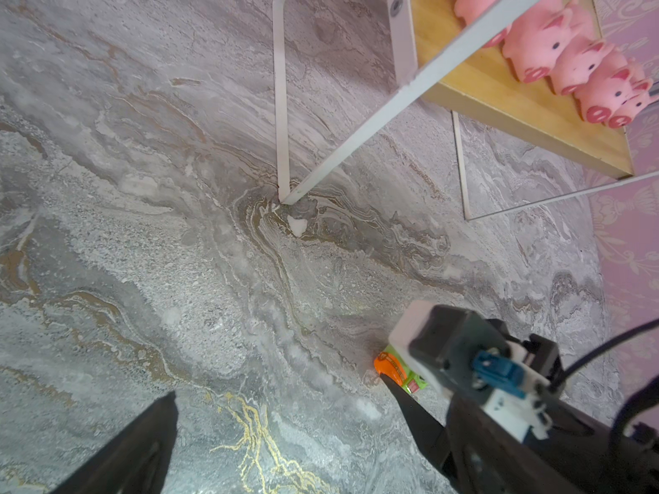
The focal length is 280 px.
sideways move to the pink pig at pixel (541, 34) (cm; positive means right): 12.2
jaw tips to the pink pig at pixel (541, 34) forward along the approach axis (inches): 4.7
